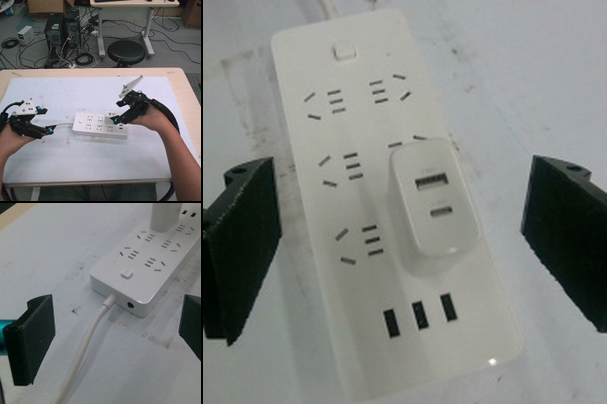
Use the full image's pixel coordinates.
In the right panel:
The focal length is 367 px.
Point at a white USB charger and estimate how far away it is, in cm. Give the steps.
Location: (436, 197)
Opposite edges: (411, 144), (451, 253)
Apparent span = √((451 − 411)² + (253 − 144)²) = 116 px
True span ≈ 4.5 cm
Distance = focal length × true span / apparent span = 367 × 4.5 / 116 = 14.2 cm
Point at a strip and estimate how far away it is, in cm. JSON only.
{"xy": [353, 110], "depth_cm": 20.7}
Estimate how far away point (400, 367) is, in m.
0.16
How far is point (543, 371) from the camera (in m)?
0.19
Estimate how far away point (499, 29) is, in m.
0.26
